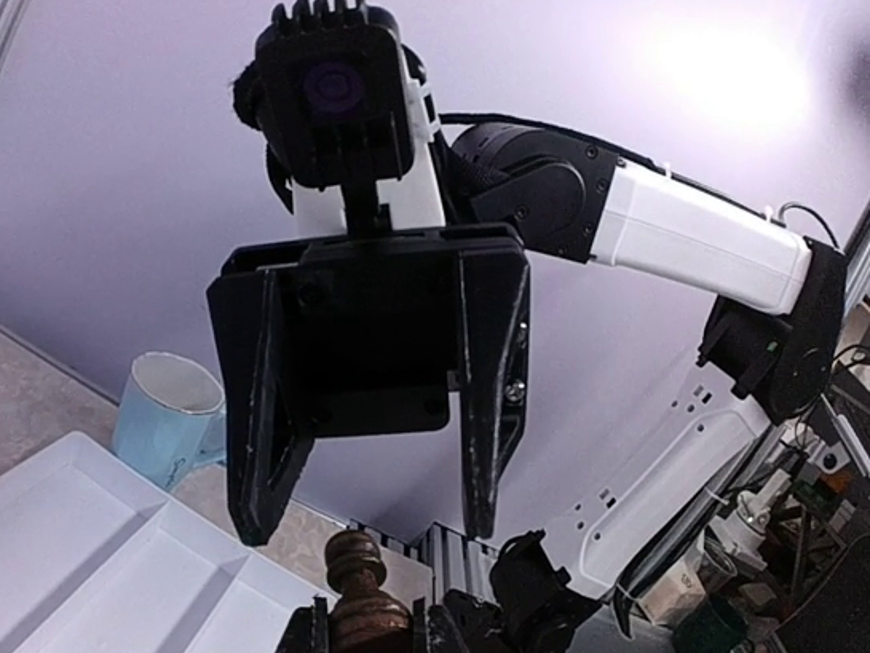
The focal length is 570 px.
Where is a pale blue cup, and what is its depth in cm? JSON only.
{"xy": [170, 433], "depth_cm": 42.2}
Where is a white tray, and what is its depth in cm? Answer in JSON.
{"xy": [69, 601], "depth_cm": 32.9}
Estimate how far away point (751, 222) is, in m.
0.269
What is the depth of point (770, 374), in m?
0.302
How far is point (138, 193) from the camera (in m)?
0.561
